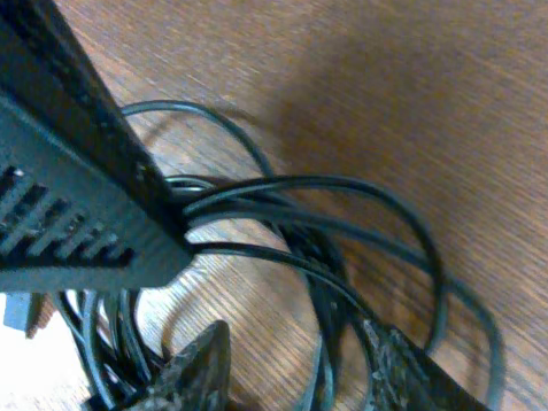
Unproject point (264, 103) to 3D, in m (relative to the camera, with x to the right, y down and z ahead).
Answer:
(-0.003, -0.040, 0.146)

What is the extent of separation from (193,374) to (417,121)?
0.340 ft

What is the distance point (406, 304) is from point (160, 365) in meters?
0.095

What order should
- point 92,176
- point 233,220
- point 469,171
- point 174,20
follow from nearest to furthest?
point 92,176
point 469,171
point 233,220
point 174,20

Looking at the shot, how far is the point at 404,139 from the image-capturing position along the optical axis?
12.5 centimetres

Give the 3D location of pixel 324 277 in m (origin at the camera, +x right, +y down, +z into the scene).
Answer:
(0.016, 0.023, 0.118)

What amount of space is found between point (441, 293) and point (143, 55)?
15.7 cm

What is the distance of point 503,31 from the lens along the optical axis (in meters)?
0.117

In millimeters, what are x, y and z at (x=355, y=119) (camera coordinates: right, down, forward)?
(30, -31, 132)

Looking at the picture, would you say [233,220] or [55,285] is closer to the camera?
[55,285]

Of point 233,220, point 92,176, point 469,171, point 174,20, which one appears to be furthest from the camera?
point 174,20

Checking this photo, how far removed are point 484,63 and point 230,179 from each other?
99 mm

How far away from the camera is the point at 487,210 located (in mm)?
113

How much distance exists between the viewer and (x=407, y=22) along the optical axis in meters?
0.130

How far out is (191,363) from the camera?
0.071 meters

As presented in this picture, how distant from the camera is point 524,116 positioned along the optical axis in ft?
0.368

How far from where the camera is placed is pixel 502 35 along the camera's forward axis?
0.385 ft

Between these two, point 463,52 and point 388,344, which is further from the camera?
point 463,52

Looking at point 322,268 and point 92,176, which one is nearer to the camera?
point 92,176

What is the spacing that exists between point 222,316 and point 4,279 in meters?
0.075

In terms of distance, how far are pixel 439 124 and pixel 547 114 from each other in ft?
0.107

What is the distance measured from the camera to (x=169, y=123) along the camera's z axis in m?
0.161

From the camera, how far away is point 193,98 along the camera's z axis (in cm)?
15.8
